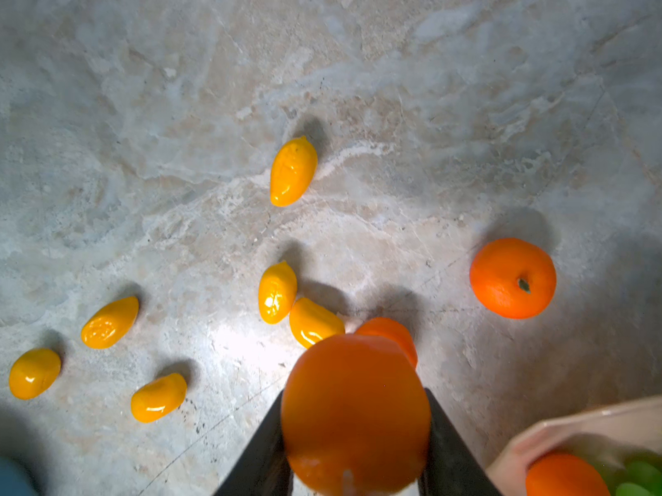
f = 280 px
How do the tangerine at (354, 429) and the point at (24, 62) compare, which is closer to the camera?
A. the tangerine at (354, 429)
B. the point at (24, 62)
A. the tangerine at (354, 429)
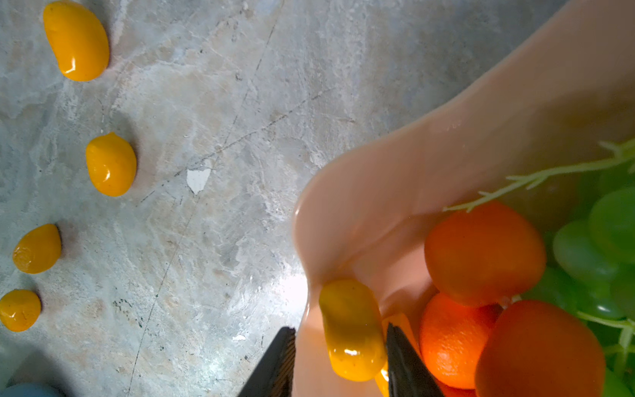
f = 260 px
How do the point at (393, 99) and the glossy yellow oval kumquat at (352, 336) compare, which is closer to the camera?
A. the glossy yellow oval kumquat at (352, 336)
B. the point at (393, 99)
A. the glossy yellow oval kumquat at (352, 336)
